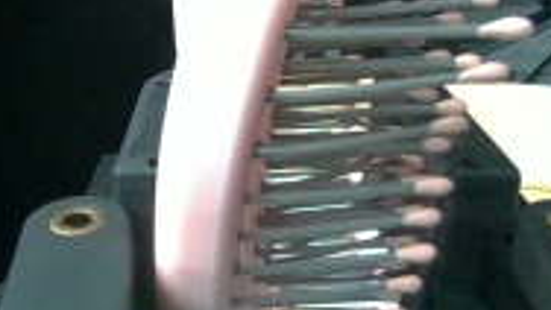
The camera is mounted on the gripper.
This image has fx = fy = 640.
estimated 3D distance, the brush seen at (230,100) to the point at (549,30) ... 1681 millimetres.
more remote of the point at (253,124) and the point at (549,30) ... The point at (549,30).
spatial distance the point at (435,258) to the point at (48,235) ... 46 millimetres.
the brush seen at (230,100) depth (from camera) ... 62 millimetres.
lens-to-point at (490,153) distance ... 81 millimetres.
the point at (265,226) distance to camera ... 75 millimetres.
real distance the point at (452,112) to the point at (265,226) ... 26 millimetres.
